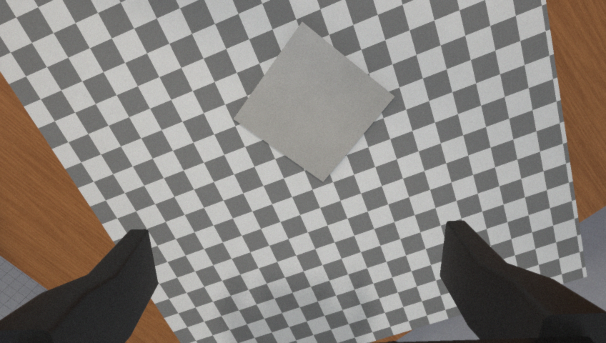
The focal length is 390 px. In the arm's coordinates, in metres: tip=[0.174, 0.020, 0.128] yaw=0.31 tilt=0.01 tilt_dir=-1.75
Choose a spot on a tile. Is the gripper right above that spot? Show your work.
Tile: at (313, 103)
Spot straight below the gripper: (298, 107)
Error right in the image ≈ 0.011 m
Error up in the image ≈ 0.003 m
Image right, in the arm's axes = (cos(yaw), sin(yaw)) = (cos(0.31), sin(0.31)) = (0.952, 0.305)
Image up, in the arm's axes = (-sin(yaw), cos(yaw)) = (-0.305, 0.952)
Move = error right × image right + error up × image up = 0.011 × (0.952, 0.305) + 0.003 × (-0.305, 0.952) = (0.010, 0.006) m
Target = tip + move = (0.174, 0.020) + (0.010, 0.006) = (0.184, 0.026) m
Distance to move = √(0.010² + 0.006²) = 0.012 m
Lined up (within 0.02 m)? 0.012 < 0.02, so yes
